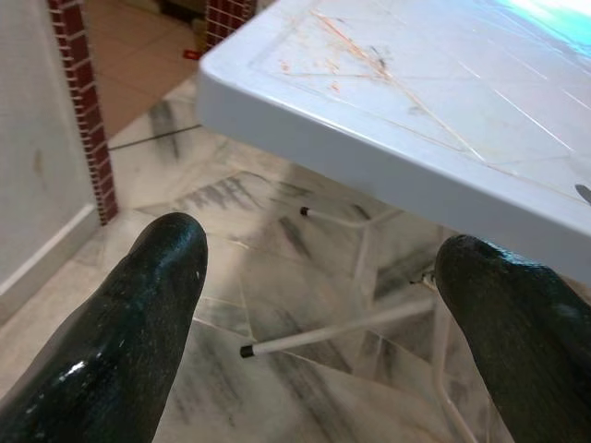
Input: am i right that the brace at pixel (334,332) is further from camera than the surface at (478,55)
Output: Yes
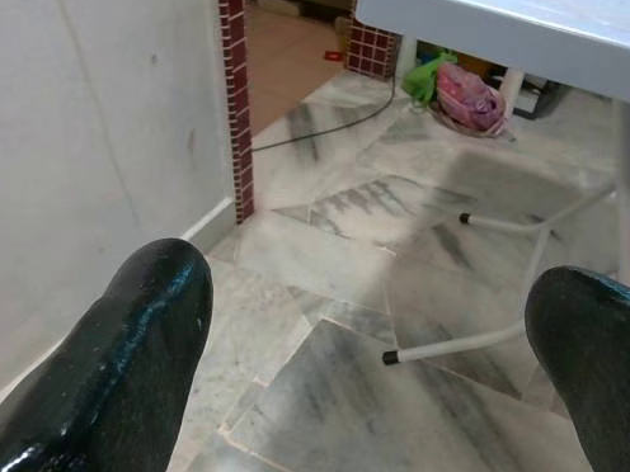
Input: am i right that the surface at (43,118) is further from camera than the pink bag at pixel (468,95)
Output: No
